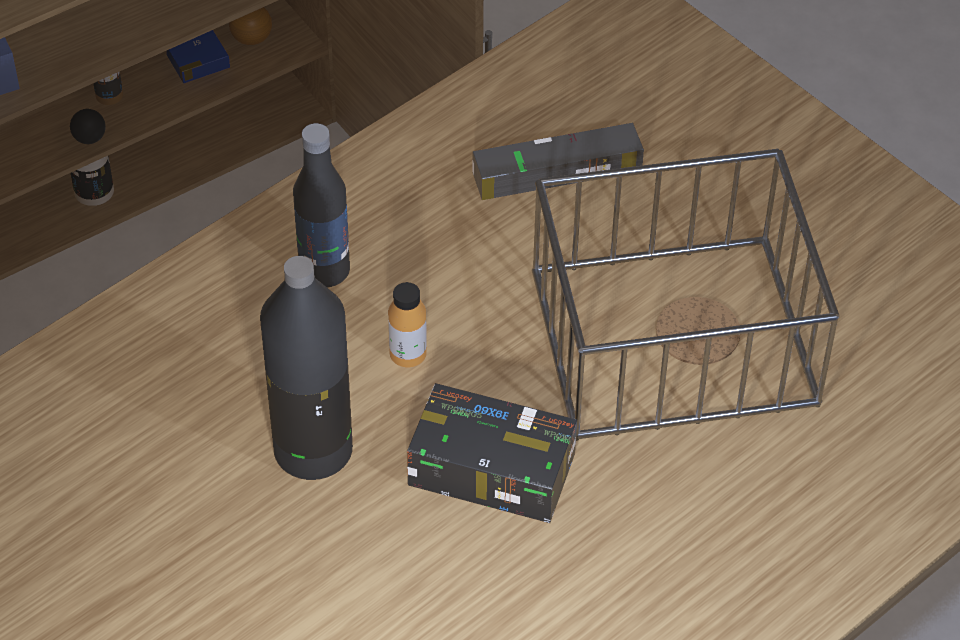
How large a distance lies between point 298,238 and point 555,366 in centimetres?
33.1

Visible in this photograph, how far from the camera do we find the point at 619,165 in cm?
287.0

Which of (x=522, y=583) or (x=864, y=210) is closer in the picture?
(x=522, y=583)

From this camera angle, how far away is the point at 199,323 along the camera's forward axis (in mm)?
2735

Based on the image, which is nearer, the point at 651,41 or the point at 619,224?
the point at 619,224

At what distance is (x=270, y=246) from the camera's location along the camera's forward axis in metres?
2.809

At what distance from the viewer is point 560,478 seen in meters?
2.557

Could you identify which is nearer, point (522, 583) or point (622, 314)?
point (522, 583)

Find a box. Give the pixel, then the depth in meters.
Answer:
(491, 452), 2.543 meters

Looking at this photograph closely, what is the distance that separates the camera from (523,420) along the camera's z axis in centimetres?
257.0

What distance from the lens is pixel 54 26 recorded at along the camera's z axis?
372.9cm

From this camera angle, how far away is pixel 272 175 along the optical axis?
4000mm

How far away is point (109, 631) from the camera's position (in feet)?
8.124

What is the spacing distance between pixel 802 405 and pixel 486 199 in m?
0.473

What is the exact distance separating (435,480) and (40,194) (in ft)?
5.221

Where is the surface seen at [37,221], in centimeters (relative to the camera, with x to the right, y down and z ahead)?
(-73.2, -16.3, 391.6)

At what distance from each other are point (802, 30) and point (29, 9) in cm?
143.7

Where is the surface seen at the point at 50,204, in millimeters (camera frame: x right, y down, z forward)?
(-715, -192, 3940)
